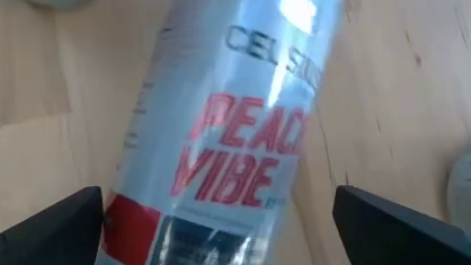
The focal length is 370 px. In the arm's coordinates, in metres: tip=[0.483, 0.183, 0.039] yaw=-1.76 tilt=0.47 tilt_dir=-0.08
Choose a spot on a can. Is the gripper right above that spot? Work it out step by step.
Can: at (213, 138)
Going straight down, the gripper lands at: (224, 200)
Error right in the picture ~ -0.003 m
Error up in the picture ~ 0.017 m
Picture right, in the arm's axes = (cos(yaw), sin(yaw)) = (cos(-1.76), sin(-1.76)) = (-0.188, -0.982)
Picture up, in the arm's axes = (-sin(yaw), cos(yaw)) = (0.982, -0.188)
Move = error right * picture right + error up * picture up = -0.003 * (-0.188, -0.982) + 0.017 * (0.982, -0.188) = (0.017, 0.000) m
New position = tip + move = (0.483, 0.183) + (0.017, 0.000) = (0.500, 0.183) m
Length of the move = sqrt(0.017**2 + 0.000**2) = 0.017 m
Lined up (within 0.02 m)? 0.017 < 0.02, so yes
